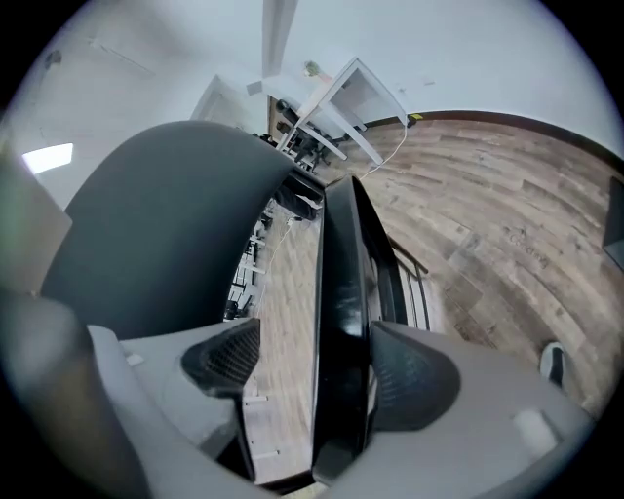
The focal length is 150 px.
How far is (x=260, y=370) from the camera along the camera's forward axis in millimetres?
1713

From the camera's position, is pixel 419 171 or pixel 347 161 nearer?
pixel 419 171

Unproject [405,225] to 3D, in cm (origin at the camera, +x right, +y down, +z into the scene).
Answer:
(57.7, -14.1, 83.5)

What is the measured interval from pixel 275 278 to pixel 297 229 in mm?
886

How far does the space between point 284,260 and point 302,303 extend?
3.229 ft

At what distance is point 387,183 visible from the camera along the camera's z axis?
3.485ft

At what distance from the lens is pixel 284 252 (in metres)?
2.423

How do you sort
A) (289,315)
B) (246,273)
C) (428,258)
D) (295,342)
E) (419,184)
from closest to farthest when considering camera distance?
(428,258), (419,184), (295,342), (289,315), (246,273)

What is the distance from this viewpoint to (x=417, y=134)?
90.3cm

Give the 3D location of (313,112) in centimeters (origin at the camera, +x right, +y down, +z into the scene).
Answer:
(0.0, -107.6, 92.3)

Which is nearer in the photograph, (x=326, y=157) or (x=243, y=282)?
(x=326, y=157)

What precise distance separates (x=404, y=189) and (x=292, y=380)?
6.345ft

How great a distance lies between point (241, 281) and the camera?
11.541 ft

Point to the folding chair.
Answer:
(341, 262)

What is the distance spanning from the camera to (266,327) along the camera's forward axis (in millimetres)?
2010

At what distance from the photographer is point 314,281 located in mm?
1441

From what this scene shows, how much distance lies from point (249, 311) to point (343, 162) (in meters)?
3.475

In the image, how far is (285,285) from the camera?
196.8 cm
